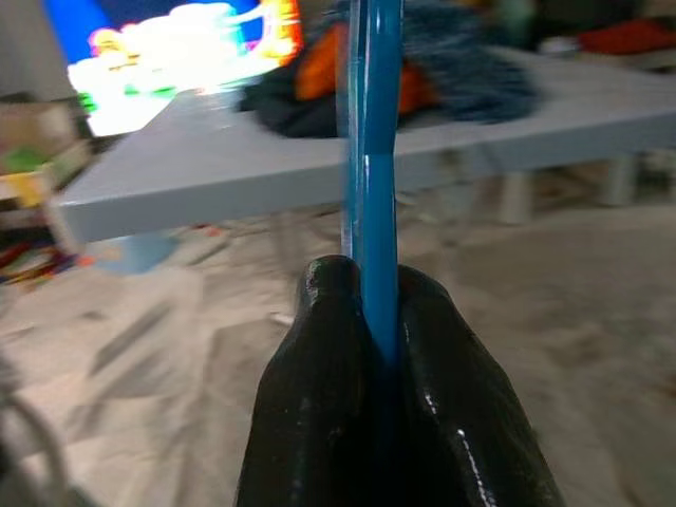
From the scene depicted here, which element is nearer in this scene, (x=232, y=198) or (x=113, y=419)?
(x=232, y=198)

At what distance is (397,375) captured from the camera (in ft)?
0.221

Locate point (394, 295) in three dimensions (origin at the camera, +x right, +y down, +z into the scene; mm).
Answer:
(9, 7, 72)

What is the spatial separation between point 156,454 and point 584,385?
3.227 ft

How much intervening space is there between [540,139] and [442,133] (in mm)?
97

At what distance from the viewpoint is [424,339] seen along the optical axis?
0.064m

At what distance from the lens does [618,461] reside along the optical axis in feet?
2.752

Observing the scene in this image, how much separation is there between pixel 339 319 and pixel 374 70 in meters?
0.043

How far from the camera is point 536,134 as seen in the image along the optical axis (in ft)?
1.382

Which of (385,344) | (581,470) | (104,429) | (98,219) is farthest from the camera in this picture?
(104,429)

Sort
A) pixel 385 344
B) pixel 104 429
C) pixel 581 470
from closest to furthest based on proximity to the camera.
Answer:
pixel 385 344 → pixel 581 470 → pixel 104 429

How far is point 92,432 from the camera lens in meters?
1.027

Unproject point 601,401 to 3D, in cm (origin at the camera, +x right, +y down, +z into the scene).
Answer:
(56.8, 33.2, 94.0)

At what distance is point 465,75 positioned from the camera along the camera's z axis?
44.7 centimetres

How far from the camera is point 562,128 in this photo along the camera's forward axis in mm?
428

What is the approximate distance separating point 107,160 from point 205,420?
734 mm

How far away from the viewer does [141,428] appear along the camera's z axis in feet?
3.335

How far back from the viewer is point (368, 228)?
0.075m

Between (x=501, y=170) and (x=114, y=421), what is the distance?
1071 mm

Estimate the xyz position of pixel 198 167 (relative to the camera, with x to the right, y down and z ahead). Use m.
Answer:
(-0.142, -0.082, 0.419)

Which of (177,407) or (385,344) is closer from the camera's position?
(385,344)

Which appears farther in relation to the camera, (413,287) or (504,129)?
(504,129)

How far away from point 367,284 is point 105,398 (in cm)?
127.6
